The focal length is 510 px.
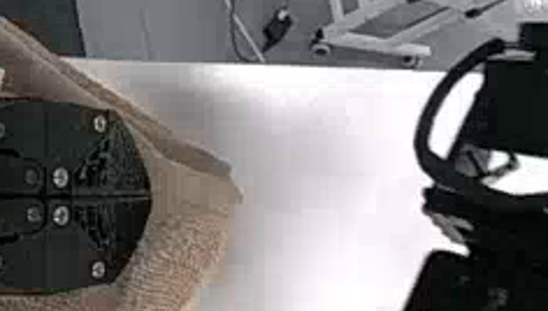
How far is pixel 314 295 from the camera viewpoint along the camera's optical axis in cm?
30.1

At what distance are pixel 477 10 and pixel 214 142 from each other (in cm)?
128.2

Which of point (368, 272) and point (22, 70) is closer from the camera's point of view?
point (22, 70)

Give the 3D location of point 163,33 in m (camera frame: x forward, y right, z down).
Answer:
(1.225, -0.254, -0.282)

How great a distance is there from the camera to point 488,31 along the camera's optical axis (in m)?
2.144

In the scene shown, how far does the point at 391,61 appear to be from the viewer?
174.1 centimetres

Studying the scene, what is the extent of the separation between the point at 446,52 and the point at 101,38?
1.319 meters

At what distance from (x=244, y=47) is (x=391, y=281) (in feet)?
3.562

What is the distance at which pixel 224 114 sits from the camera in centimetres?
29.4

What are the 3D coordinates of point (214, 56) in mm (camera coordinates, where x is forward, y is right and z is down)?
(1296, -144, -244)

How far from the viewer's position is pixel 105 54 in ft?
3.699

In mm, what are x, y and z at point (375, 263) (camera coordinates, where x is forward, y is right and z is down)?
(339, 70, 75)

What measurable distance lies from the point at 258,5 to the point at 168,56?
0.339 metres

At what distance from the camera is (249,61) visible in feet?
4.452

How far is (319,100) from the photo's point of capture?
1.123 ft

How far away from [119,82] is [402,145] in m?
0.217

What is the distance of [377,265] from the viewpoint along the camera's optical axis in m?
0.339

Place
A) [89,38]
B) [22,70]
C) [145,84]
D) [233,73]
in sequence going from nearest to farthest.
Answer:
[22,70], [145,84], [233,73], [89,38]

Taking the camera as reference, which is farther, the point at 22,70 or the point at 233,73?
the point at 233,73

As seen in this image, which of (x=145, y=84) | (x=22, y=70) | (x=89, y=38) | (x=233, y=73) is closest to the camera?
(x=22, y=70)

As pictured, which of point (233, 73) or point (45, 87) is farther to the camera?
point (233, 73)

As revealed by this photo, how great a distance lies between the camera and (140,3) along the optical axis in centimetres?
120.5

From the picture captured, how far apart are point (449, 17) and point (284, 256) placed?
138.0 centimetres
